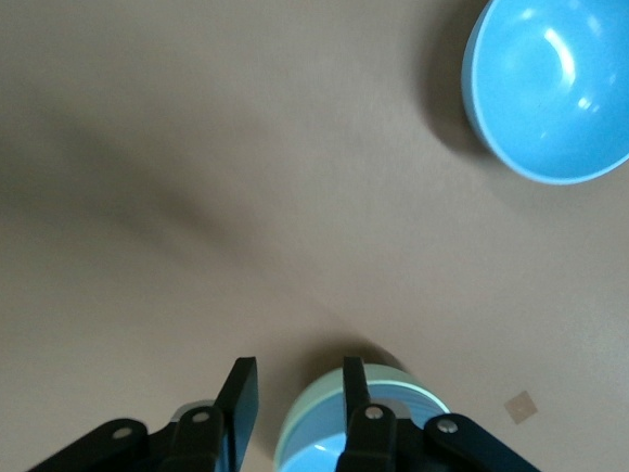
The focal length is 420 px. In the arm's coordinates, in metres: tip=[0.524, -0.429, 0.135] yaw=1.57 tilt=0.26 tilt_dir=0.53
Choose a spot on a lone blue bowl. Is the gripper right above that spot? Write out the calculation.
Lone blue bowl: at (567, 65)
Where the gripper would land: (284, 247)
Error right in the image ≈ 0.195 m
Error up in the image ≈ 0.119 m
Image right, in the arm's axes = (cos(yaw), sin(yaw)) = (cos(1.57), sin(1.57)) = (0.001, 1.000)
Image up, in the arm's axes = (-sin(yaw), cos(yaw)) = (-1.000, 0.001)
Move = error right * image right + error up * image up = 0.195 * (0.001, 1.000) + 0.119 * (-1.000, 0.001) = (-0.119, 0.195) m
Target = tip + move = (0.524, -0.429) + (-0.119, 0.195) = (0.405, -0.234) m
Distance to move = sqrt((-0.119)^2 + 0.195^2) = 0.228 m
Lined up (within 0.02 m)? 0.228 >= 0.02, so no
